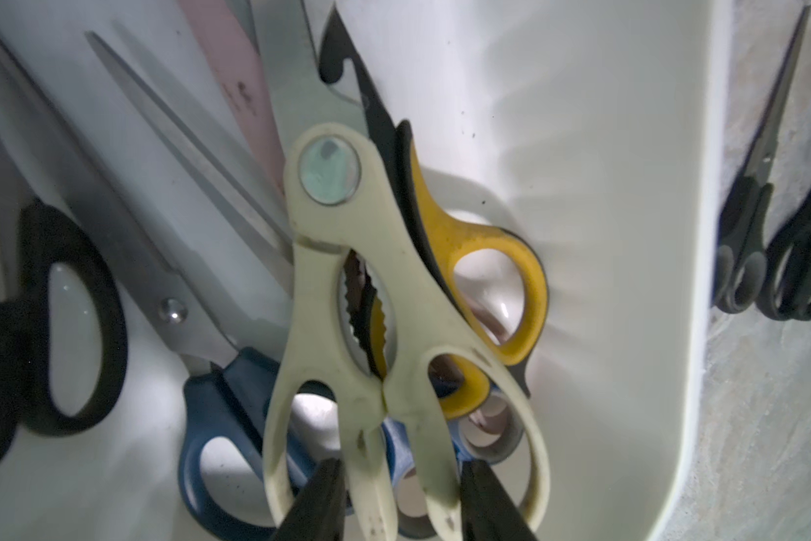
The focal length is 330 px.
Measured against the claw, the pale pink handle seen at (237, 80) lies left.
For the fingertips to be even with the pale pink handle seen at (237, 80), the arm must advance 0.041 metres.
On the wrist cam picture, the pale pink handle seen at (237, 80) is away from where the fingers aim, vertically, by 0.094 metres up.
